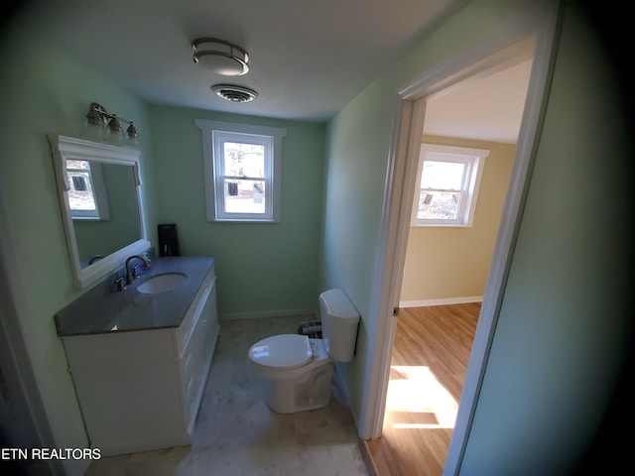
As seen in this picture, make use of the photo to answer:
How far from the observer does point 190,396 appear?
1565 millimetres

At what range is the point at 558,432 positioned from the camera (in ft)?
1.75

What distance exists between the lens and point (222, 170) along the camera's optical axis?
2.54 metres

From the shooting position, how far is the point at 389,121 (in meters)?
1.27

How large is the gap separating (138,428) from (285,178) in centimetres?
222

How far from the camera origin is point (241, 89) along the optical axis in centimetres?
160

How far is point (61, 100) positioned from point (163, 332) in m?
1.28

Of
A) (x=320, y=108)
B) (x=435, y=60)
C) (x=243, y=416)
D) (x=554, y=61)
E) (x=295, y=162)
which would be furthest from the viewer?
(x=295, y=162)

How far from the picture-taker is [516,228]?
63 cm

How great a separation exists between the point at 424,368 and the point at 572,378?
1.98 meters

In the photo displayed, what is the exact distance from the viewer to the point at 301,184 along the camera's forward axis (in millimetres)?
2656

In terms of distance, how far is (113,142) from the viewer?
1545 millimetres

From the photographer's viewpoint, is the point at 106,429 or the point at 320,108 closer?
the point at 106,429

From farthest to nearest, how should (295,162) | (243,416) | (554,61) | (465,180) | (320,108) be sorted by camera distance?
(465,180), (295,162), (320,108), (243,416), (554,61)

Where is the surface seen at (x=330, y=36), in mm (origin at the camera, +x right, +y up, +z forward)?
(55, 831, 1002)

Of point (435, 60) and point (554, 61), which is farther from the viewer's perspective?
point (435, 60)

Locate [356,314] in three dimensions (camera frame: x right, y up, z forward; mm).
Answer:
(258, -506, 1603)

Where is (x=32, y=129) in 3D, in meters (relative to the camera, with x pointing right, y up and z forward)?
(-1.25, 0.48, 1.07)

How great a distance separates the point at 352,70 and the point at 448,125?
1.51 meters

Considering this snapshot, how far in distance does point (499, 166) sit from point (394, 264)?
276 centimetres

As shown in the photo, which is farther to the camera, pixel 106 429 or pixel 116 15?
pixel 106 429

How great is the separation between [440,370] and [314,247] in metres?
1.71

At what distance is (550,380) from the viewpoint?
0.55 metres
